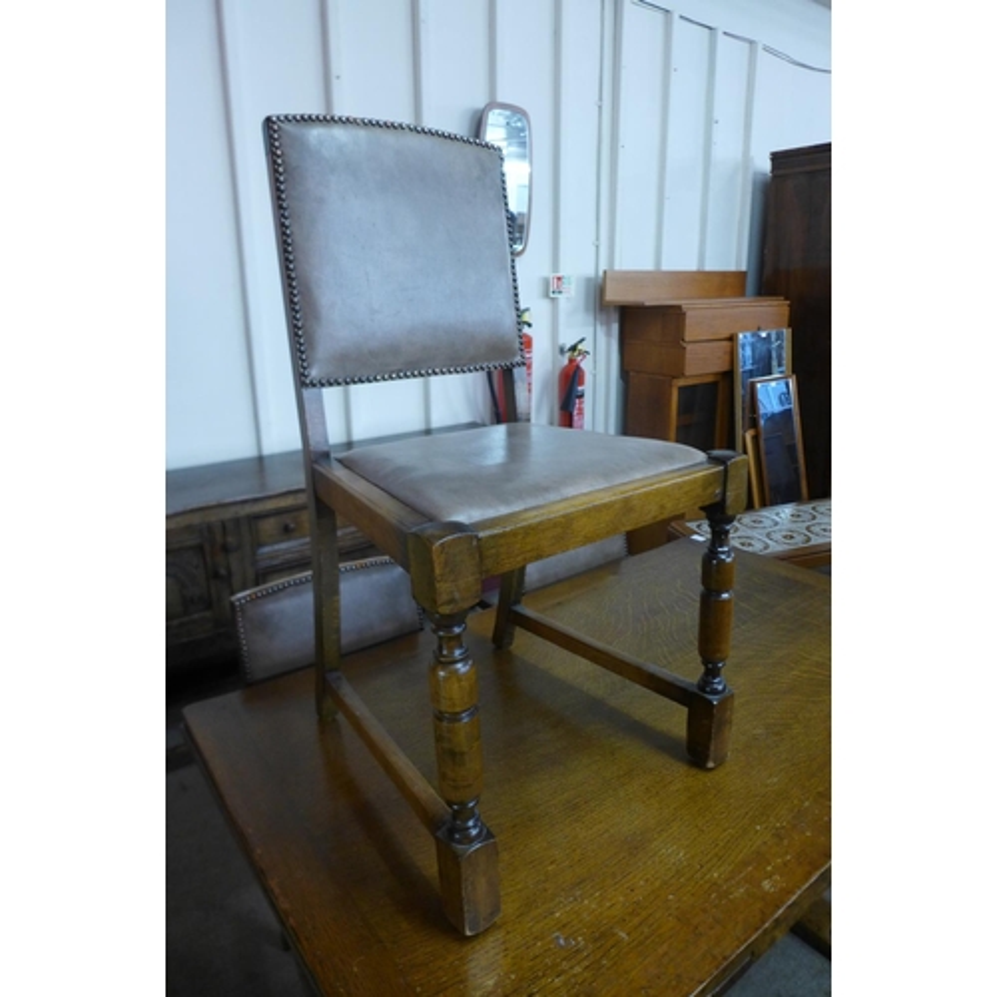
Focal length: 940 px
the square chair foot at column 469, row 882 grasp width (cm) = 5.5
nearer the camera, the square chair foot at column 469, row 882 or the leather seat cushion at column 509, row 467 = square chair foot
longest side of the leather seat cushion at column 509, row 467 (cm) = 39.7
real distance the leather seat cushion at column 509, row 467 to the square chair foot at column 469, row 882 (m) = 0.416
